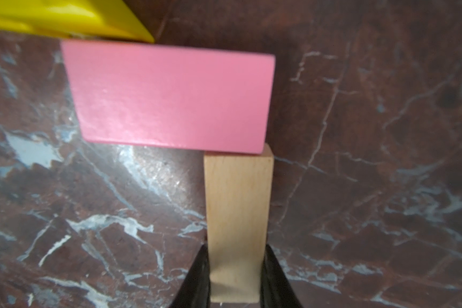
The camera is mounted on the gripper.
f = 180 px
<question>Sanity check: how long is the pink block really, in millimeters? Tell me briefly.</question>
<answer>Best guess, 60 mm.</answer>
